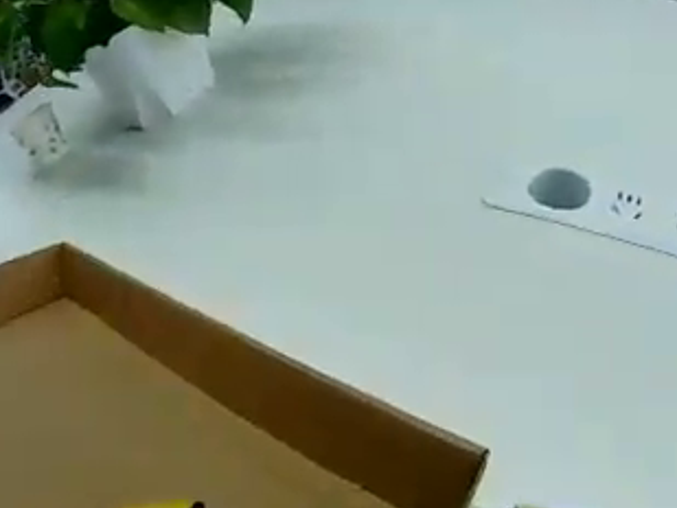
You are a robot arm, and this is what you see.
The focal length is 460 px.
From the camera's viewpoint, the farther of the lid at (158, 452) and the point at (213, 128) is the point at (213, 128).
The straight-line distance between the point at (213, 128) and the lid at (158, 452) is 35.5 cm.
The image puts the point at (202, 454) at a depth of 17.8 cm.
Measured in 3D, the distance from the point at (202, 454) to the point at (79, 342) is 12.2 cm.
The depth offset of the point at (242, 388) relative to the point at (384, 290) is -5.3 cm.
